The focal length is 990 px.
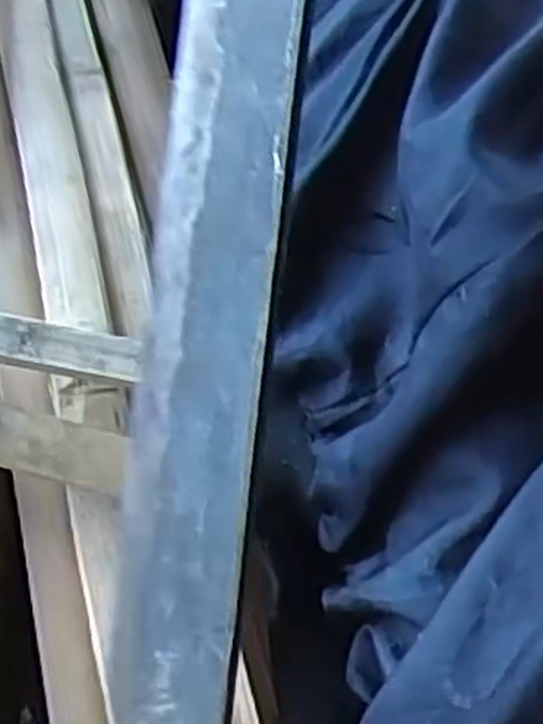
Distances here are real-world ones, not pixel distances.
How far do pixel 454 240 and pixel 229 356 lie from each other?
0.444 feet

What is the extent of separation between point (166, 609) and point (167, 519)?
2.1 cm

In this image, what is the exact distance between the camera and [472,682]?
29.7 centimetres

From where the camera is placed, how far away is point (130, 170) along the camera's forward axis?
0.478 meters

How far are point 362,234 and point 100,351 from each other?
0.106 m

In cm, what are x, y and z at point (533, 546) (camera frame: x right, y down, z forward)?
(8.3, 5.9, 30.4)

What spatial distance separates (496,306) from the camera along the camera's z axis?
298mm

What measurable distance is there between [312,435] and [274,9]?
22.2 centimetres

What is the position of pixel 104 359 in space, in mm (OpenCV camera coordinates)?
(-61, -1, 374)

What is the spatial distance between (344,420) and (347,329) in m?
0.034

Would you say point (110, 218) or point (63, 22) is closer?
point (110, 218)

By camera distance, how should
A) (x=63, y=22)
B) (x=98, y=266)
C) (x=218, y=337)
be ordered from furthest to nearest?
(x=63, y=22), (x=98, y=266), (x=218, y=337)

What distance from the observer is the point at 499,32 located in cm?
33.9

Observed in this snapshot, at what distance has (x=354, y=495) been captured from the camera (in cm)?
35.1

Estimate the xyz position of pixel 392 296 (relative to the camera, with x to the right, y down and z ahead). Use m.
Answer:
(0.044, -0.023, 0.352)

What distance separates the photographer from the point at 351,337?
1.161 feet

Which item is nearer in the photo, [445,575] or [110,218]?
[445,575]

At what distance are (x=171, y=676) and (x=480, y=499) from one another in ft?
0.464

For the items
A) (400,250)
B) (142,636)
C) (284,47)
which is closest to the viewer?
(284,47)

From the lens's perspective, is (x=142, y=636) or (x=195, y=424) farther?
(x=142, y=636)

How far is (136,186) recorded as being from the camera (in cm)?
46.8

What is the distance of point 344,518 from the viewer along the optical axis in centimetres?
36.4

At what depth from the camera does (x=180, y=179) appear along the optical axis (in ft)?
0.657
